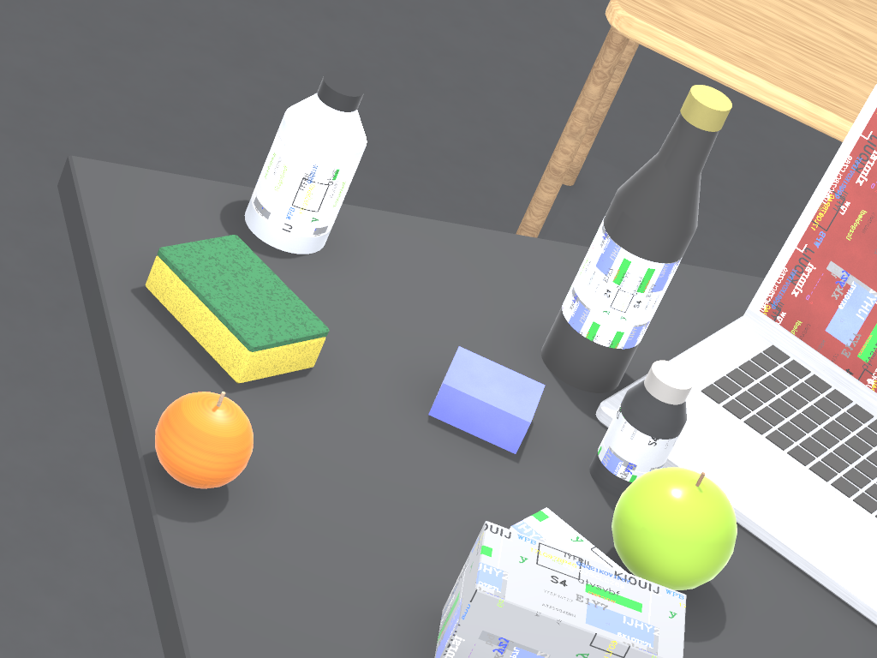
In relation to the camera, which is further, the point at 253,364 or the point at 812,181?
the point at 812,181

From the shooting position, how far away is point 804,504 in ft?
6.712

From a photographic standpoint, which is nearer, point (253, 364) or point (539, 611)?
point (539, 611)

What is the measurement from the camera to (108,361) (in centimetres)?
192.9

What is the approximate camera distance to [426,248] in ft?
7.080

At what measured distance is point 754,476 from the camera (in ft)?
6.729

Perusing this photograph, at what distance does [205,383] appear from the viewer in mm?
1926

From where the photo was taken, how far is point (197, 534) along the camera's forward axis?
1.798 meters

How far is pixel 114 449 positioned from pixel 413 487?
1563 millimetres

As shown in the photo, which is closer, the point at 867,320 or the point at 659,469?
the point at 659,469

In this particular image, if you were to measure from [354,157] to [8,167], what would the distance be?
1.844 meters

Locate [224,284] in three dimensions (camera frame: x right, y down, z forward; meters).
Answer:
(-0.140, -0.029, 1.964)

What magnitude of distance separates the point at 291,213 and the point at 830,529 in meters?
0.428

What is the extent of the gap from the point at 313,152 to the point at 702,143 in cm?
26.7

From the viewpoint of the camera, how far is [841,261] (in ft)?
7.152

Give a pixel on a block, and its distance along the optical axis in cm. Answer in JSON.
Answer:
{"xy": [487, 400], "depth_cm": 197.8}

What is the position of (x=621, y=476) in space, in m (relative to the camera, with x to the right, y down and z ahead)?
(0.121, 0.098, 1.984)

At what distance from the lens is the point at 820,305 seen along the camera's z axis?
7.199 ft
